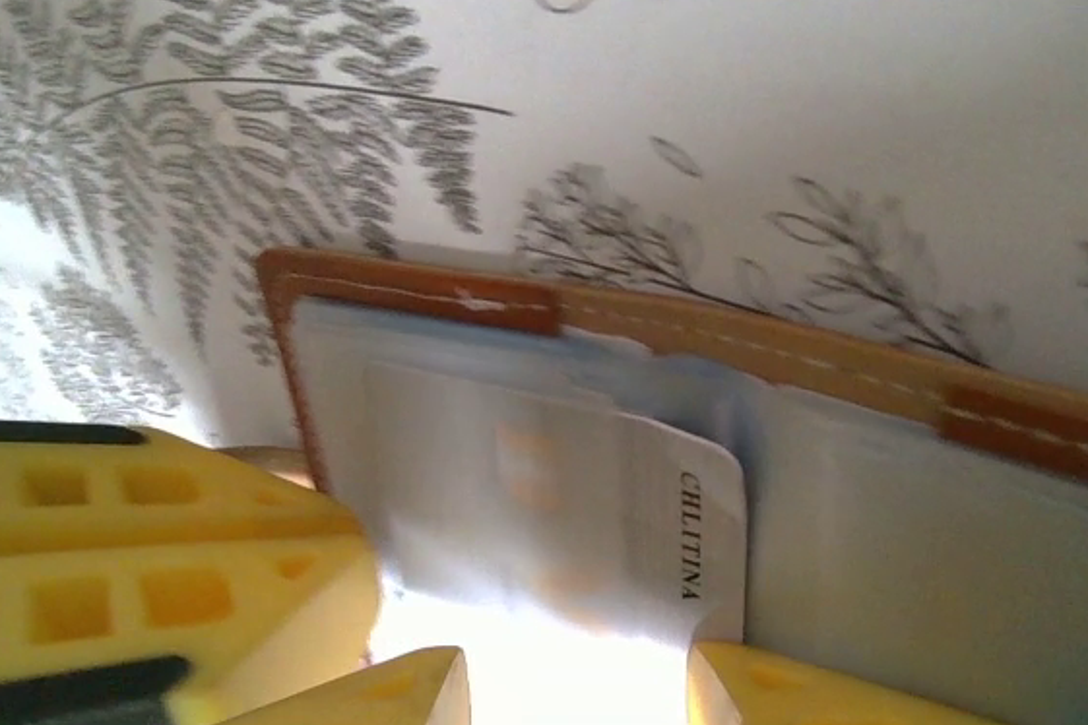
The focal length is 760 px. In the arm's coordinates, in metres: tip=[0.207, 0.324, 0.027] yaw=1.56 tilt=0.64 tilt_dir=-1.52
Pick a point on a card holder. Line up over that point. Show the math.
Card holder: pixel (970, 530)
Where the gripper would land: (620, 637)
Error right in the picture ≈ 0.036 m
Error up in the picture ≈ 0.030 m
Picture right, in the arm's axes = (cos(yaw), sin(yaw)) = (cos(1.56), sin(1.56)) = (0.011, 1.000)
Picture up, in the arm's axes = (-sin(yaw), cos(yaw)) = (-1.000, 0.011)
Move = error right × picture right + error up × picture up = 0.036 × (0.011, 1.000) + 0.030 × (-1.000, 0.011) = (-0.030, 0.036) m
New position = tip + move = (0.207, 0.324) + (-0.030, 0.036) = (0.177, 0.360) m
Distance to move = √((-0.030)² + 0.036²) = 0.047 m
Lined up already (within 0.02 m)? 0.047 ≥ 0.02, so no
